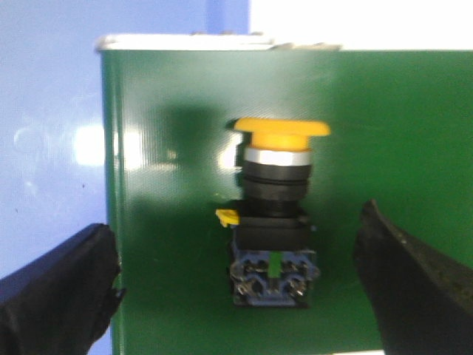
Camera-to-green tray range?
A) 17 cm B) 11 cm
A
